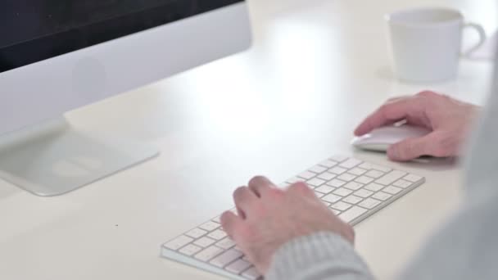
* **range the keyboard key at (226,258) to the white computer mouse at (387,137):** 1.1 feet
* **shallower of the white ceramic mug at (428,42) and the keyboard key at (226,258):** the keyboard key
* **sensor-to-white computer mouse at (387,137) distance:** 5.0 feet
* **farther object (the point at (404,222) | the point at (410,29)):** the point at (410,29)
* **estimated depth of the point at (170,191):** 4.8 feet
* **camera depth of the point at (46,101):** 4.7 feet
